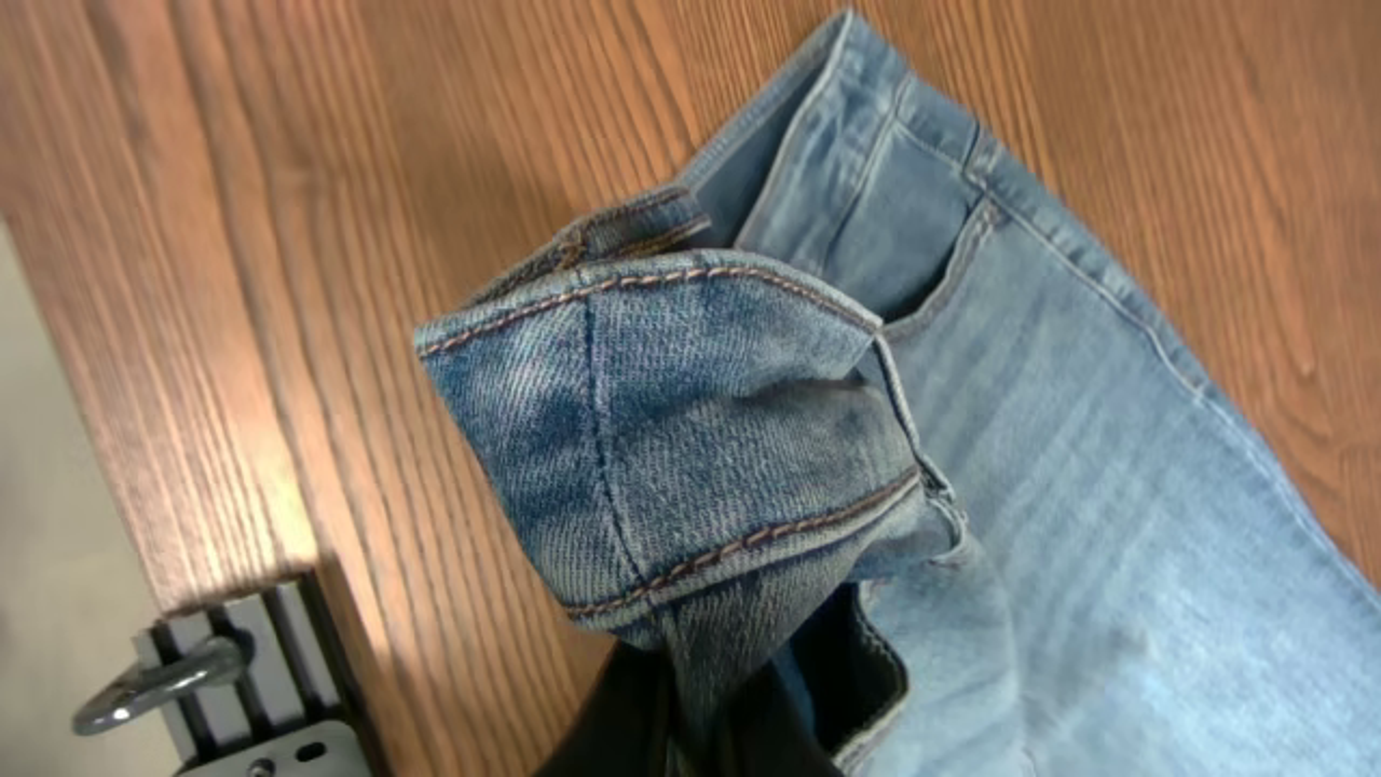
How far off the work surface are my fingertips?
209 mm.
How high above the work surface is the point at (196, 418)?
0 mm.
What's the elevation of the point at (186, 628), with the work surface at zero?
20 mm.
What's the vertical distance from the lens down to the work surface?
300 mm.
